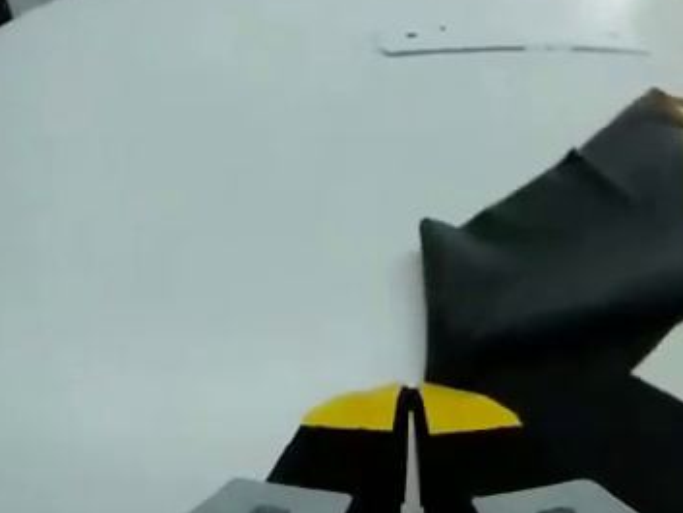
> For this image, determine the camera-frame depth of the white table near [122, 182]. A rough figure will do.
23 centimetres
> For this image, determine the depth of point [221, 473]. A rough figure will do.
14 centimetres
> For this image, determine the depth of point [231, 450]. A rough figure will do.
14 centimetres
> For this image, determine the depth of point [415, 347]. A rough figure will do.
16 centimetres
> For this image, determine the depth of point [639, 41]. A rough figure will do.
31 centimetres
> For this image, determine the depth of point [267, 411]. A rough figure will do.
15 centimetres
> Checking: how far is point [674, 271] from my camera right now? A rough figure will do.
15 centimetres
